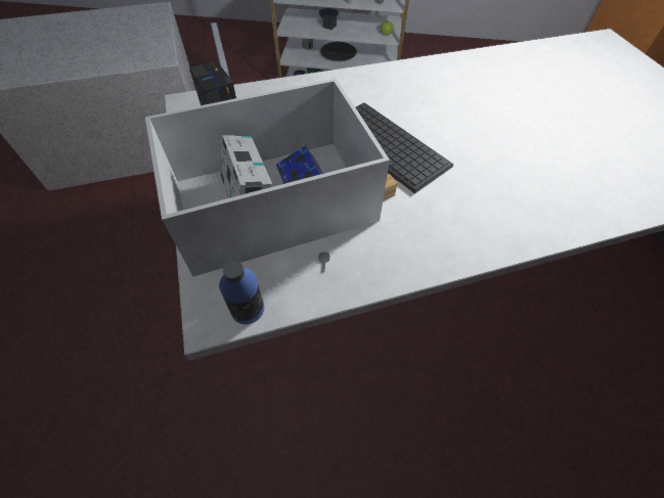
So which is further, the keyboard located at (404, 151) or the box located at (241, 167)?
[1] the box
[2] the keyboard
2

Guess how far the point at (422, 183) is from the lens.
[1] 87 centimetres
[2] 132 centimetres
1

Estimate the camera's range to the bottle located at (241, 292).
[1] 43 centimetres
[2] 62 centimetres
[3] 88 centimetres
2

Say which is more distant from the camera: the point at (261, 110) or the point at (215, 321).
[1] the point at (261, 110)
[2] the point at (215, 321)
1

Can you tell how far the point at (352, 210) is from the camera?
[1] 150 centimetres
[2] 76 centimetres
2

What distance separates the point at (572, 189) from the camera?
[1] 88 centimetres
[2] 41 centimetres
1

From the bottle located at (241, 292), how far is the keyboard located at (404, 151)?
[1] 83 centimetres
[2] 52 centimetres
2

